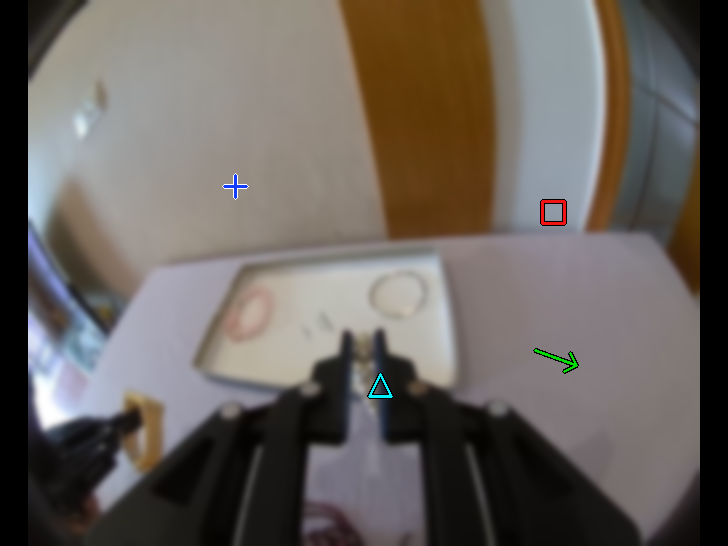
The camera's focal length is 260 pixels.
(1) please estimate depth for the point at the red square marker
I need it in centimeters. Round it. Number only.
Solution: 33
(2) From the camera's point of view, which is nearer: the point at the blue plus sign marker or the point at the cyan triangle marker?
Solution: point at the cyan triangle marker
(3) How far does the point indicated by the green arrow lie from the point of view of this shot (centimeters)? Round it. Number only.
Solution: 19
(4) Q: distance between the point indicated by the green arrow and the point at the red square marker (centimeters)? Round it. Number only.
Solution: 26
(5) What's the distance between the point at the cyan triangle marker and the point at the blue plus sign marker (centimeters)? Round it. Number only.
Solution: 41
